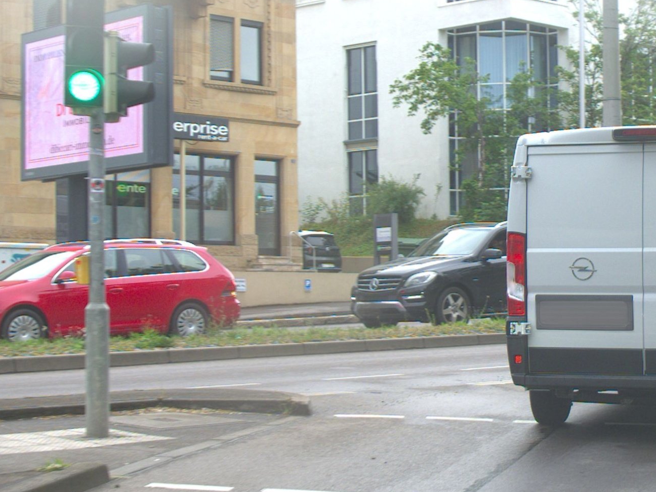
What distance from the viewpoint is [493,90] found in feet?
185

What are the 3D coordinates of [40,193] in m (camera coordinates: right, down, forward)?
(-6.88, -1.26, 41.70)

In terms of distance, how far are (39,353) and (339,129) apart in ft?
135

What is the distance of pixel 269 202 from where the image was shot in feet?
154

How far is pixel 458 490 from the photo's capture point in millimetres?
9721

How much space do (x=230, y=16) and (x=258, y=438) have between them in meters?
35.5

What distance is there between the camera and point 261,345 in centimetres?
2087

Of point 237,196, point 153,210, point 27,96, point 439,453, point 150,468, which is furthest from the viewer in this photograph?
point 237,196

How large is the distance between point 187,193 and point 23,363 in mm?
26259

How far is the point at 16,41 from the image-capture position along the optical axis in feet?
136

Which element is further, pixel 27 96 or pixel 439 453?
pixel 27 96

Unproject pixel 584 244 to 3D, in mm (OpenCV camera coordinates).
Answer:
(1751, -9, 11802)

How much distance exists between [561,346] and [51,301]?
460 inches

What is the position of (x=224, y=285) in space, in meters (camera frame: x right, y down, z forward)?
(-1.43, 0.54, 24.15)

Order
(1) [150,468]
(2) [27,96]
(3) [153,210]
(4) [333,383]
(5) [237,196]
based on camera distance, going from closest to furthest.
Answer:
(1) [150,468] < (4) [333,383] < (2) [27,96] < (3) [153,210] < (5) [237,196]

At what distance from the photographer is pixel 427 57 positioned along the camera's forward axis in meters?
57.0

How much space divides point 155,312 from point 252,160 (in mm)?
23569

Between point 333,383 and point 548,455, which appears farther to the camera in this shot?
point 333,383

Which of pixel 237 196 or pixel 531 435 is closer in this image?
pixel 531 435

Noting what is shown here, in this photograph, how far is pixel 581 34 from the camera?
5637 centimetres

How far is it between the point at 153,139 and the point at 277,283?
10.8m

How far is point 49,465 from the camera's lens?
32.7 feet

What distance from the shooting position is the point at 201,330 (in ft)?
78.2
